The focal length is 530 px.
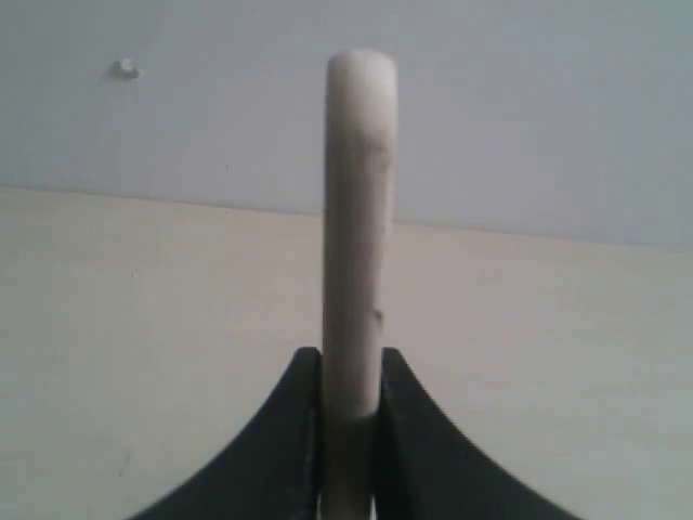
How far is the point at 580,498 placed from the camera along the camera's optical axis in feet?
0.994

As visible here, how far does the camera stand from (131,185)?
520 millimetres

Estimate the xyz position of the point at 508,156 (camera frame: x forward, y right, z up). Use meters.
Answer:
(0.484, 0.148, 0.074)

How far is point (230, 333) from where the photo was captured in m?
0.386

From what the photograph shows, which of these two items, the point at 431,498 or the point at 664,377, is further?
the point at 664,377

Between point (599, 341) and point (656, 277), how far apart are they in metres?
0.127

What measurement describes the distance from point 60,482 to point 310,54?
0.343 metres

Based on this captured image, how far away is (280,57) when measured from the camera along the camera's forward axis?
44.4 centimetres

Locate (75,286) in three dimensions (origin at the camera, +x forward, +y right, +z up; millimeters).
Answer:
(413, -207, -37)

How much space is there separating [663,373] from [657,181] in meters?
0.188

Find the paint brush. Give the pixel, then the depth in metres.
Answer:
(360,217), 0.079 metres

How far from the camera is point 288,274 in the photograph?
0.449 metres

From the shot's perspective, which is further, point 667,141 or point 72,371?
point 667,141

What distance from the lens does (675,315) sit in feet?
1.476

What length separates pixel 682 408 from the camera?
36.4 cm

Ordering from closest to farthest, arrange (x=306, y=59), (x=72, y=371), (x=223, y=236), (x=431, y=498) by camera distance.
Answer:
(x=431, y=498) → (x=72, y=371) → (x=306, y=59) → (x=223, y=236)

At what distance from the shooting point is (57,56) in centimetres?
45.2

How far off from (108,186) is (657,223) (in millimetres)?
531
